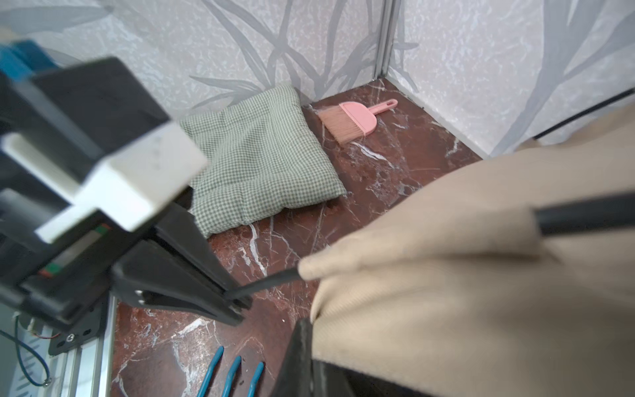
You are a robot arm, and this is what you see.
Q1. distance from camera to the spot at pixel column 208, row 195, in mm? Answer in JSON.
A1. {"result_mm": 387}

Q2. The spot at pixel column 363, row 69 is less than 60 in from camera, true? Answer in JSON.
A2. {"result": true}

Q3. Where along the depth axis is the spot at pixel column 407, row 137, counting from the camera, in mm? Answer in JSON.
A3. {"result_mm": 500}

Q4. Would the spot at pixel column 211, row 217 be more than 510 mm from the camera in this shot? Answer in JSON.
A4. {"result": false}

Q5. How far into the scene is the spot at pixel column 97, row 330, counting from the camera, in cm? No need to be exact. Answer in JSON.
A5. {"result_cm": 33}

